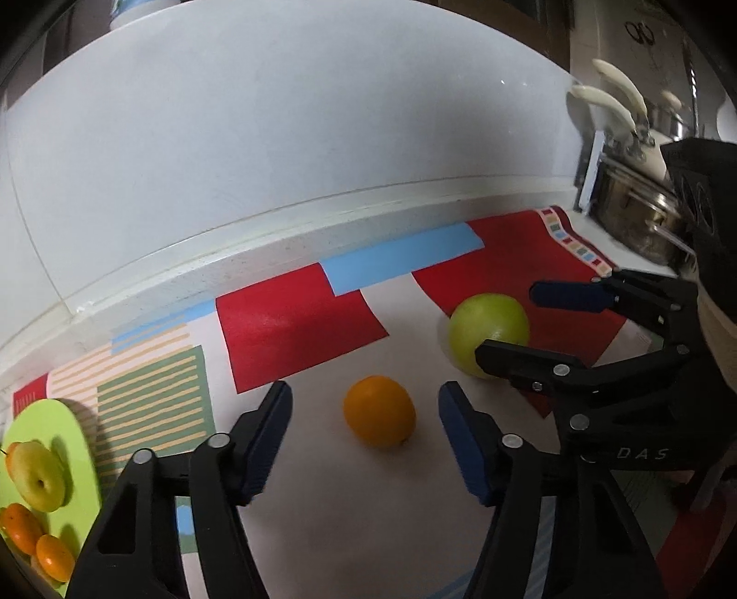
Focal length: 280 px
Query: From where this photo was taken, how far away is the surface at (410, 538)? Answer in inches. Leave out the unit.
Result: 3.8
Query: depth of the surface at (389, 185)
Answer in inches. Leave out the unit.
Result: 9.3
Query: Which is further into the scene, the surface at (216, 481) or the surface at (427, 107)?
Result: surface at (427, 107)
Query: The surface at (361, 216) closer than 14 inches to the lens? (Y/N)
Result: Y
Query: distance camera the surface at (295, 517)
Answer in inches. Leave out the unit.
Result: 4.1
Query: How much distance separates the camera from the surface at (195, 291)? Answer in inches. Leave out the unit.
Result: 7.5
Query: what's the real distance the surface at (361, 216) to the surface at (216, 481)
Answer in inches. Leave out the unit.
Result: 8.4
